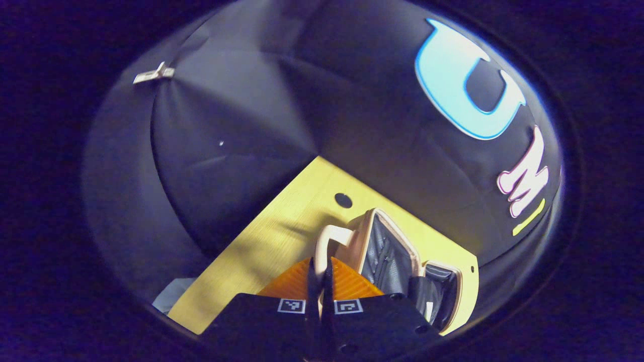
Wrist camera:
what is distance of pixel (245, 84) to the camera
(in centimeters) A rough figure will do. 27
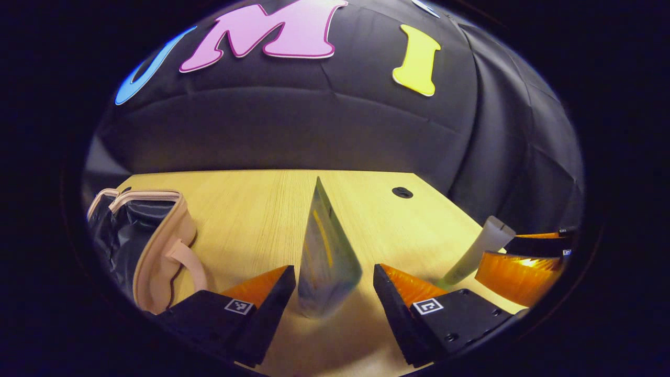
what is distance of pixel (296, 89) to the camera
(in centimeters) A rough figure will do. 29
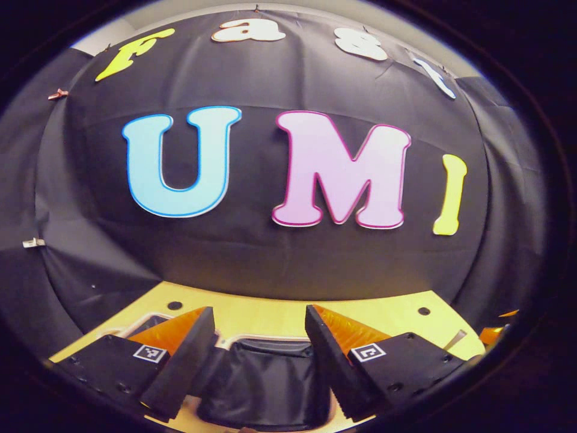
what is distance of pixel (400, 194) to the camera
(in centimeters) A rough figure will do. 45
